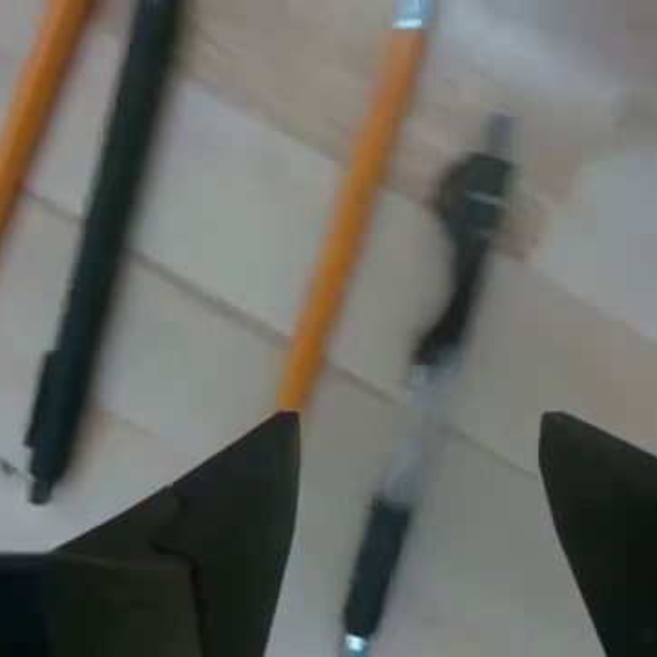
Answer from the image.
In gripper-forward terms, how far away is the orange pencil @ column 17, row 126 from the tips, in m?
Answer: 0.060 meters
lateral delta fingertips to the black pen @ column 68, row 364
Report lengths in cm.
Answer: 8.8 centimeters left
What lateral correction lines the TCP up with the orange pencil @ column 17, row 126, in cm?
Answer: 9.8 centimeters left
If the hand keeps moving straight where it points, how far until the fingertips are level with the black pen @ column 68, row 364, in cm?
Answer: 4.5 centimeters
